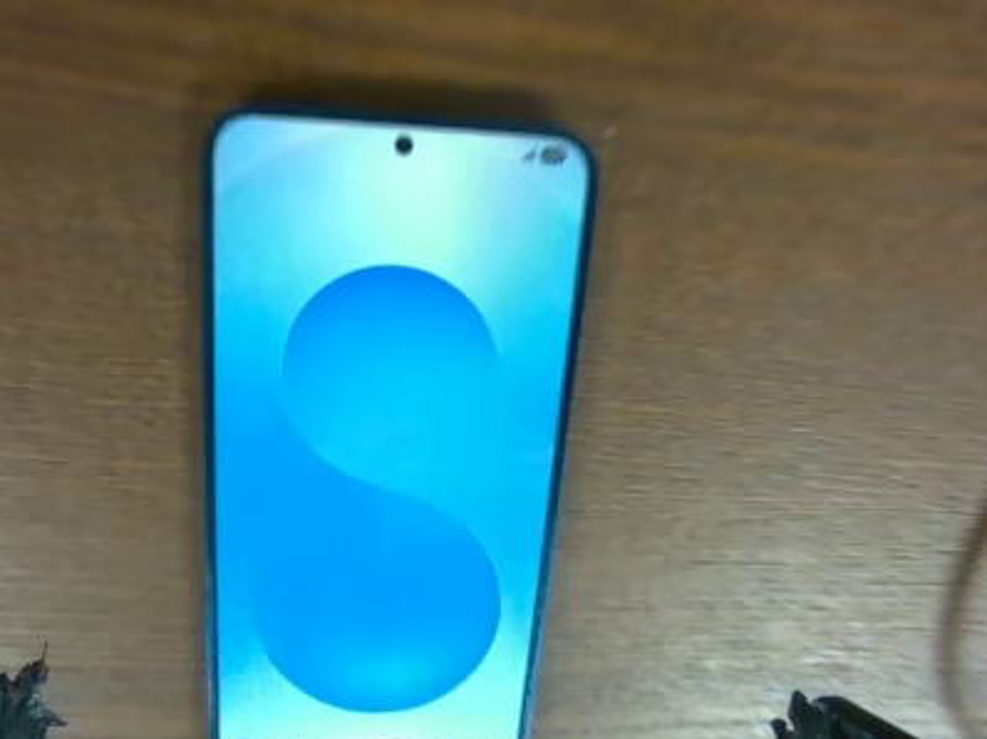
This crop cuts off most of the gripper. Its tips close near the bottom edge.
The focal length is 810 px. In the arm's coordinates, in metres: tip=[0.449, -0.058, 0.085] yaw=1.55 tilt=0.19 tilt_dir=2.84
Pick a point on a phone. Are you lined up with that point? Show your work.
Phone: at (402, 226)
Spot straight below the gripper: (404, 501)
Gap right in the image ≈ 0.000 m
Gap up in the image ≈ 0.057 m
Image right, in the arm's axes = (cos(yaw), sin(yaw)) = (cos(1.55), sin(1.55)) = (0.021, 1.000)
Image up, in the arm's axes = (-sin(yaw), cos(yaw)) = (-1.000, 0.021)
Move = gap right × image right + gap up × image up = 0.000 × (0.021, 1.000) + 0.057 × (-1.000, 0.021) = (-0.057, 0.001) m
New position = tip + move = (0.449, -0.058) + (-0.057, 0.001) = (0.392, -0.057) m
Length of the move = √((-0.057)² + 0.001²) = 0.057 m
Lined up (within 0.02 m)? 0.057 ≥ 0.02, so no
